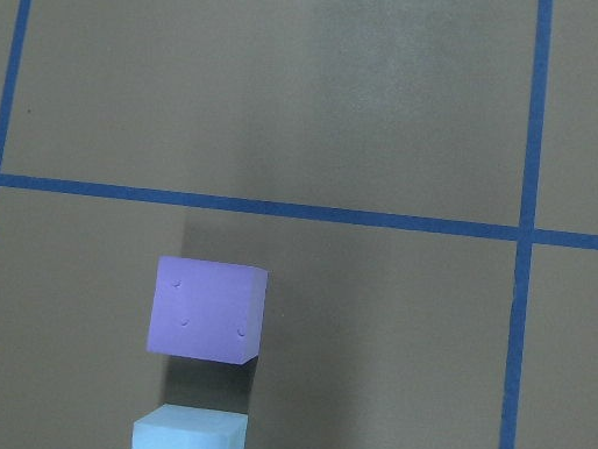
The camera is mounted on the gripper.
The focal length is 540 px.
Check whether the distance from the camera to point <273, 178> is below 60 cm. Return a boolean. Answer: True
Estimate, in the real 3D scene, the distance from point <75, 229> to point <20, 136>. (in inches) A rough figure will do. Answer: It comes to 4 in.
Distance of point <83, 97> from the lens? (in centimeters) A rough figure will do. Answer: About 42 cm.
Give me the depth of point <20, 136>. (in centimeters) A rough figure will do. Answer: I'd say 42 cm.
